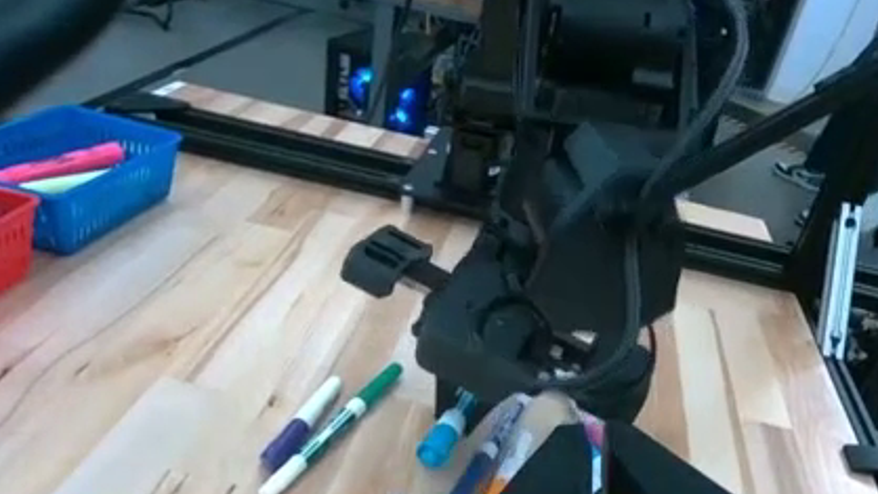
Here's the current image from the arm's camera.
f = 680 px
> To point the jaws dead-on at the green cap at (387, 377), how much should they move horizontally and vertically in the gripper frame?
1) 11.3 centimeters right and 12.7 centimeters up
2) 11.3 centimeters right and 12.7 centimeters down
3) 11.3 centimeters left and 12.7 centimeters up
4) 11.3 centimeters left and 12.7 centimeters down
4
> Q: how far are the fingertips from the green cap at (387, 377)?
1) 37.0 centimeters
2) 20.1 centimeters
1
